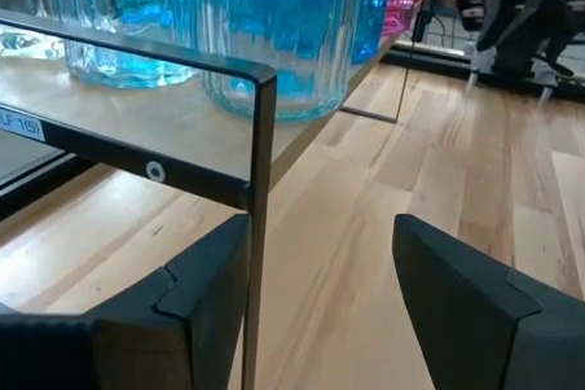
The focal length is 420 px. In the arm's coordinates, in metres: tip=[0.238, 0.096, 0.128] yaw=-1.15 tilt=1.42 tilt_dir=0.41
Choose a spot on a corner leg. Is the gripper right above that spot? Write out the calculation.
Corner leg: pixel (258, 183)
Where the gripper would land: below the image
Offset right in the image ≈ -0.020 m
Offset up in the image ≈ 0.024 m
Image right, in the arm's axes = (cos(yaw), sin(yaw)) = (cos(-1.15), sin(-1.15)) = (0.408, -0.913)
Image up, in the arm's axes = (-sin(yaw), cos(yaw)) = (0.913, 0.408)
Move = offset right × image right + offset up × image up = -0.020 × (0.408, -0.913) + 0.024 × (0.913, 0.408) = (0.014, 0.028) m
Target = tip + move = (0.238, 0.096) + (0.014, 0.028) = (0.252, 0.124) m
Distance to move = √(0.014² + 0.028²) = 0.031 m
Lined up (within 0.02 m)? 0.031 ≥ 0.02, so no
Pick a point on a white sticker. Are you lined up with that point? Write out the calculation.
White sticker: pixel (9, 121)
Where the gripper would land: below the image
Offset right in the image ≈ -0.117 m
Offset up in the image ≈ 0.058 m
Image right, in the arm's axes = (cos(yaw), sin(yaw)) = (cos(-1.15), sin(-1.15)) = (0.408, -0.913)
Image up, in the arm's axes = (-sin(yaw), cos(yaw)) = (0.913, 0.408)
Move = offset right × image right + offset up × image up = -0.117 × (0.408, -0.913) + 0.058 × (0.913, 0.408) = (0.005, 0.130) m
Target = tip + move = (0.238, 0.096) + (0.005, 0.130) = (0.243, 0.226) m
Distance to move = √(0.005² + 0.130²) = 0.130 m
Lined up (within 0.02 m)? 0.130 ≥ 0.02, so no
